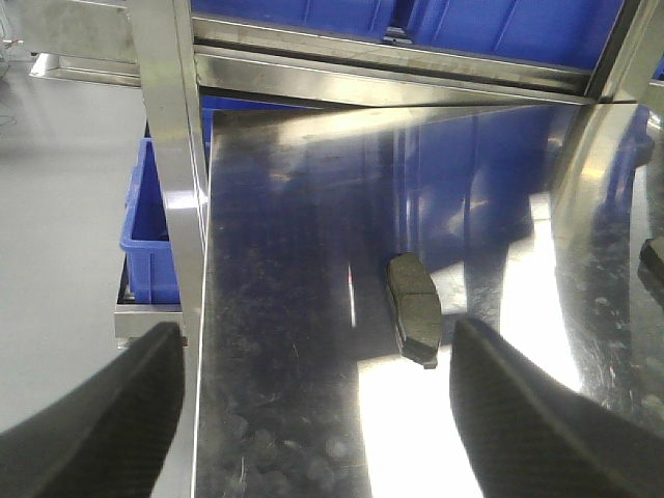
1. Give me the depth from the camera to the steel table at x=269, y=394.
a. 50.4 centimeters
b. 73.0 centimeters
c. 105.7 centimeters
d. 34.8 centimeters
d
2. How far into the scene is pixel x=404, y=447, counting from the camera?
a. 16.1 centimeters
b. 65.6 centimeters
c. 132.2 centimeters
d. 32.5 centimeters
d
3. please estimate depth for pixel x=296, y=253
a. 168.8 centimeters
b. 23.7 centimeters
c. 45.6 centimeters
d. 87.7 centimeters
c
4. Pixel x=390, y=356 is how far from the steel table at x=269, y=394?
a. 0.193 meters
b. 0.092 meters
b
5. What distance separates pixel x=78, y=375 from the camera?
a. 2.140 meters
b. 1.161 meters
b
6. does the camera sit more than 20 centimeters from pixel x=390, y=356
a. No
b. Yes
b
